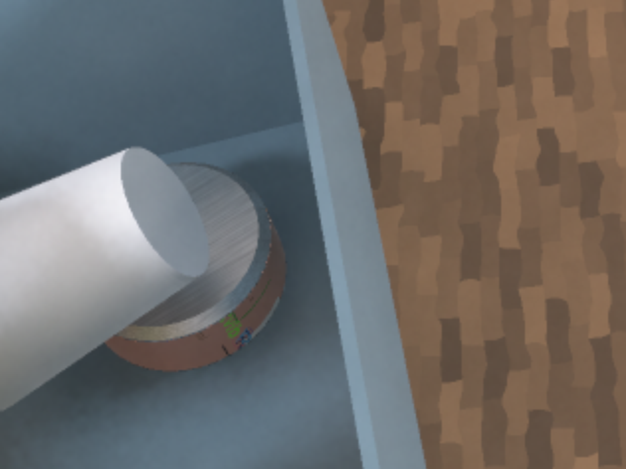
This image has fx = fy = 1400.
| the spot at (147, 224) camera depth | 49.9 cm |
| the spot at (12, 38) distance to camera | 57.2 cm |
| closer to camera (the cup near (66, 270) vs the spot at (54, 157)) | the cup near (66, 270) |
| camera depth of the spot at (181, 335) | 55.2 cm |
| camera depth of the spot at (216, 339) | 56.2 cm |
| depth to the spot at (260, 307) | 56.9 cm |
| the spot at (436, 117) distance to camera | 62.6 cm |
